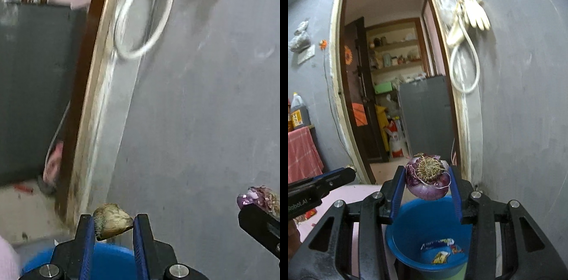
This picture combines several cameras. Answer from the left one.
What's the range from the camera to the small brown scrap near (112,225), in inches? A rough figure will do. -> 4 in
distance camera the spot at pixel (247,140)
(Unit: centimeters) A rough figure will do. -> 58 cm
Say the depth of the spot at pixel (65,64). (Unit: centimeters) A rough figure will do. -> 106 cm
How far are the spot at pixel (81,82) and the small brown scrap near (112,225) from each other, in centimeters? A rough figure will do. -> 77 cm
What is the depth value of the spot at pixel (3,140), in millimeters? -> 990 mm
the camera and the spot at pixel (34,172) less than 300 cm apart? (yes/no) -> yes
